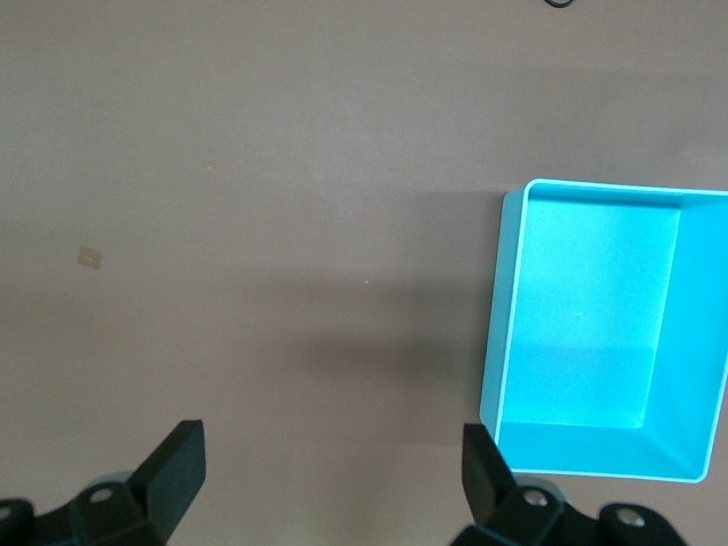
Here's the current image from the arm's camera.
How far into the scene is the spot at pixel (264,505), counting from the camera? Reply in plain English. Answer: Approximately 605 mm.
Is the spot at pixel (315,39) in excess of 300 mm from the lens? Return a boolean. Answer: true
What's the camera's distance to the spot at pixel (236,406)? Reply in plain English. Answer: About 582 mm.
